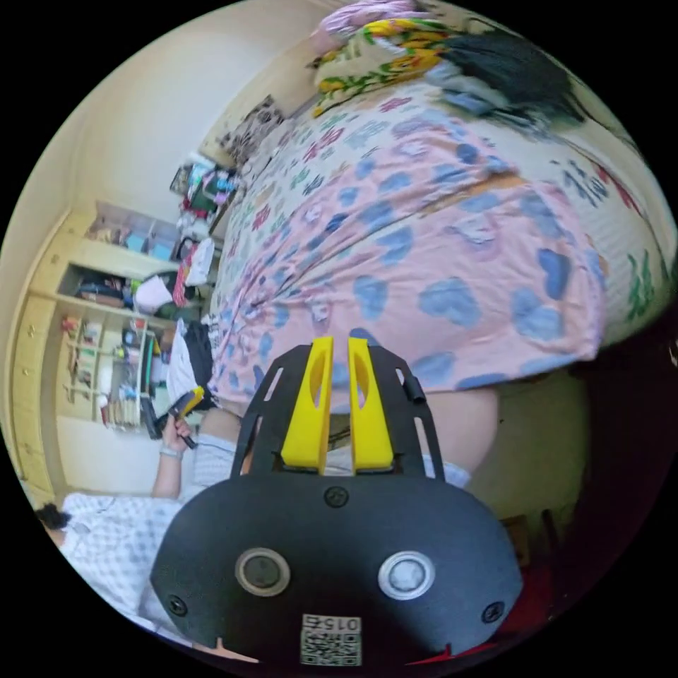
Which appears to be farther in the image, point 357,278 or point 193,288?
point 193,288

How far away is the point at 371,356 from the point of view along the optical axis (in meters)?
0.102

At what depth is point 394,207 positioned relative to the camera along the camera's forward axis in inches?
10.26

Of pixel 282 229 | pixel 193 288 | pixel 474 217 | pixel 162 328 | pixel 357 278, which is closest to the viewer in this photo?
pixel 474 217

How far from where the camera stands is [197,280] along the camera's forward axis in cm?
112.8

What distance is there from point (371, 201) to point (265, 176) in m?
0.961

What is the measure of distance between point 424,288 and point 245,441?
228 mm

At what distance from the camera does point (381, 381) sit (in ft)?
0.287

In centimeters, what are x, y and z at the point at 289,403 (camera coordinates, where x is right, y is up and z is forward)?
(-2.1, -2.4, 7.7)

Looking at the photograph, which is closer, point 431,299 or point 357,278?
point 431,299

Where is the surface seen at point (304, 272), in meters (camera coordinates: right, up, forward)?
(-0.071, 0.142, 0.377)

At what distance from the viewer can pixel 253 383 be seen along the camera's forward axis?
17.50 inches

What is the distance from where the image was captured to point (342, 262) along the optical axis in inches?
12.28

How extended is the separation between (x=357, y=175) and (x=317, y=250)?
0.627ft

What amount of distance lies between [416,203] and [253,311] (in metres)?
0.453

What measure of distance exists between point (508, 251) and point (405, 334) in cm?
15.8

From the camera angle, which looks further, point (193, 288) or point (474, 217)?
point (193, 288)

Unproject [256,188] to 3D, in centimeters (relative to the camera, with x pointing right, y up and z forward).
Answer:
(-46.4, 86.5, 85.0)

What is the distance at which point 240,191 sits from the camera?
1.096 m

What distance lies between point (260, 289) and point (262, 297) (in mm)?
35

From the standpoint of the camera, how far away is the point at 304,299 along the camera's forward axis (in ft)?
1.184

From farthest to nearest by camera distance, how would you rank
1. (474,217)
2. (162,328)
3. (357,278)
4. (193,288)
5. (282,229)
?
1. (162,328)
2. (193,288)
3. (282,229)
4. (357,278)
5. (474,217)

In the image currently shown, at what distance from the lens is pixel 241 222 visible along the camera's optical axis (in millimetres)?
822
